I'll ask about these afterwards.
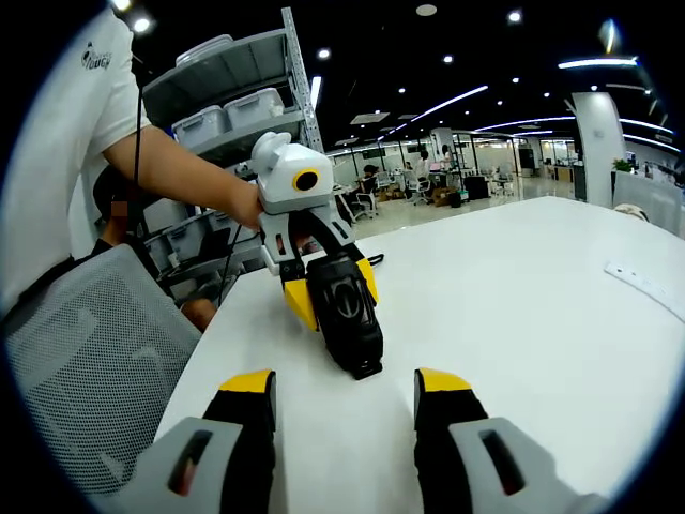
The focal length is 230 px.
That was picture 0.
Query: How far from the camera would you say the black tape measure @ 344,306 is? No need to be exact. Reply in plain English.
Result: I'd estimate 17 centimeters.
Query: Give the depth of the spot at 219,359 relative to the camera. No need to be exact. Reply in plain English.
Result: 22 centimeters, roughly.
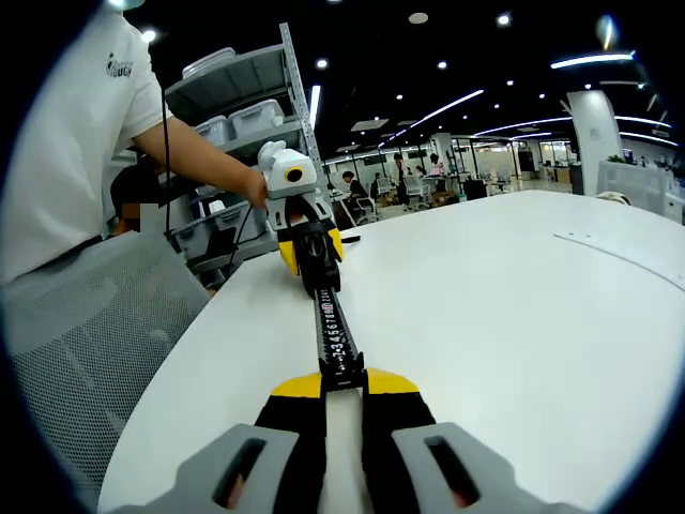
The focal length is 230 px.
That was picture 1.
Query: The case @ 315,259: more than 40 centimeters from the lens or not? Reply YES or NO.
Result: NO.
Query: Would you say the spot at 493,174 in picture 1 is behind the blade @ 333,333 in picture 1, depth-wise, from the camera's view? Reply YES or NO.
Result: YES.
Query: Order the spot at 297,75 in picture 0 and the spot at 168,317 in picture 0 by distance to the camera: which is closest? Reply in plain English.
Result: The spot at 168,317 in picture 0 is closest.
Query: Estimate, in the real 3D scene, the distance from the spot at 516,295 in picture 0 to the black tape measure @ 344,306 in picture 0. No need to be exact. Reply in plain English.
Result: About 20 centimeters apart.
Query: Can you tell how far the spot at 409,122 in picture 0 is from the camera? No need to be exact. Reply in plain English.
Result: The spot at 409,122 in picture 0 sits about 513 centimeters away.
